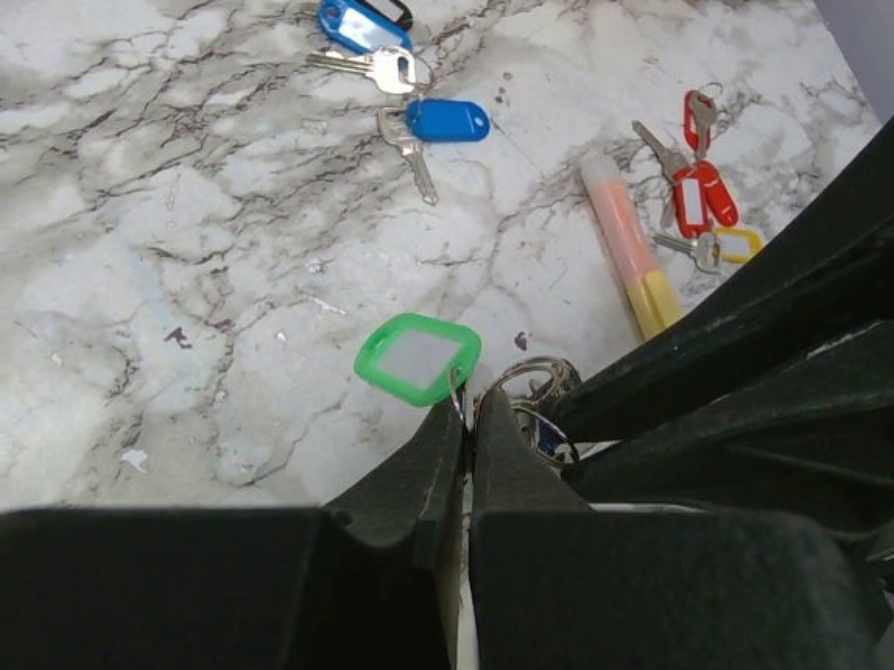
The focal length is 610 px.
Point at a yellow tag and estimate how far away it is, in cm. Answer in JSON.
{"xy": [739, 242], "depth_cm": 40.3}
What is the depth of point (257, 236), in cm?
25.7
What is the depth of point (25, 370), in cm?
20.8
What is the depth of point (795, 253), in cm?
13.5
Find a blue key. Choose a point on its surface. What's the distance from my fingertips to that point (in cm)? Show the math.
Where the fingertips would meet: at (475, 404), depth ≈ 14.9 cm
Blue key: at (438, 120), depth ≈ 30.9 cm
Ahead = object depth − fingertip depth = 30.9 − 14.9 = 16.0 cm
Right of the fingertips ≈ -2.6 cm
Down from the fingertips ≈ -12.3 cm
Straight-line distance = √(ahead² + right² + down²) = √(16.0² + (-2.6)² + (-12.3)²) = 20.3 cm
